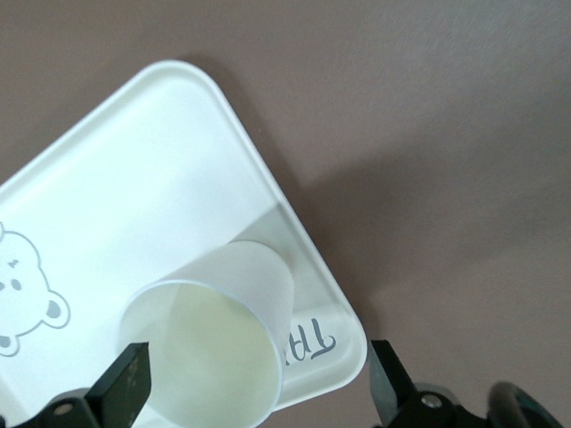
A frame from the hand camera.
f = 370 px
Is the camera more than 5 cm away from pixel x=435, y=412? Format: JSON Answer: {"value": true}
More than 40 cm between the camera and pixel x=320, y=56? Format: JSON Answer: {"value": false}
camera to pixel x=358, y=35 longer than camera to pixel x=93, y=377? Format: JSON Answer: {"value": false}
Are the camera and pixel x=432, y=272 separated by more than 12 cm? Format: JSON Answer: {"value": true}
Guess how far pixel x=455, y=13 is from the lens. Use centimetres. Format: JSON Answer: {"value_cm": 18}
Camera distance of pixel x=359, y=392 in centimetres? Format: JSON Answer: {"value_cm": 24}
